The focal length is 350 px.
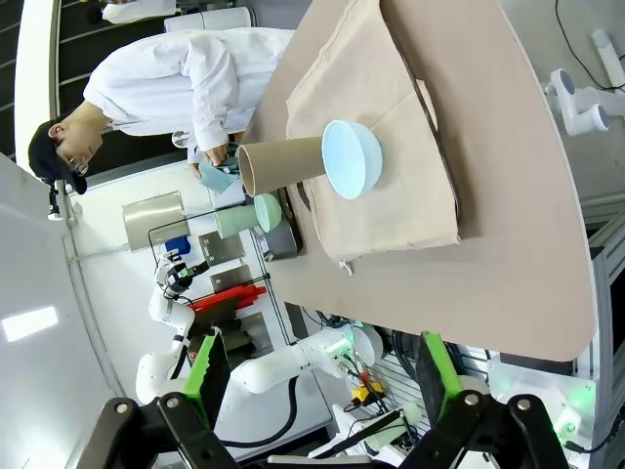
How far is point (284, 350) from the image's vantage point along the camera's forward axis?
3.761 feet

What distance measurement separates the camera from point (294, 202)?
0.88m

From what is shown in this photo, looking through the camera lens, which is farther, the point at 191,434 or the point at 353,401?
the point at 353,401

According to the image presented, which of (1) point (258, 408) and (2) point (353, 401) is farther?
(1) point (258, 408)

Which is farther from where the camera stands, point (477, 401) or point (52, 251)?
point (52, 251)

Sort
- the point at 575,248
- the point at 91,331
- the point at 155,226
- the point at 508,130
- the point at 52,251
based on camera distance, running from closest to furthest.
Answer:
the point at 575,248
the point at 508,130
the point at 52,251
the point at 91,331
the point at 155,226

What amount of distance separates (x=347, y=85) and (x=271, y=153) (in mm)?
158

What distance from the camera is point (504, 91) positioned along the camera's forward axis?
0.937 feet

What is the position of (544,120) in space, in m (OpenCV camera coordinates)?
(0.207, -0.108, 0.258)

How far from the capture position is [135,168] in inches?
168.50

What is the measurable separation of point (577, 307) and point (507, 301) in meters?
0.09

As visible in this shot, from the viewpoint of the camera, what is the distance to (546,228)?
0.29 meters

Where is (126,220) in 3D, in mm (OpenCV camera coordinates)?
(-2426, -274, 4153)

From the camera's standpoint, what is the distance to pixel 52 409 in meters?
2.13

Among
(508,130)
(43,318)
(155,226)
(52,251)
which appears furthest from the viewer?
(155,226)

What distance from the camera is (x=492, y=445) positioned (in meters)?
0.08

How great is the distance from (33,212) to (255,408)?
12.128 feet

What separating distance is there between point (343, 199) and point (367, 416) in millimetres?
864

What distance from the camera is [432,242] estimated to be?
0.42 meters

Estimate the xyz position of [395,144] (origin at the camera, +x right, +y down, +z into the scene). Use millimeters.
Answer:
(108, -130, 452)

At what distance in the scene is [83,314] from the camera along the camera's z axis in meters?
3.62

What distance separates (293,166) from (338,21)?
245mm

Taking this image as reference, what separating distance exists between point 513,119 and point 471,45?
8.9 cm
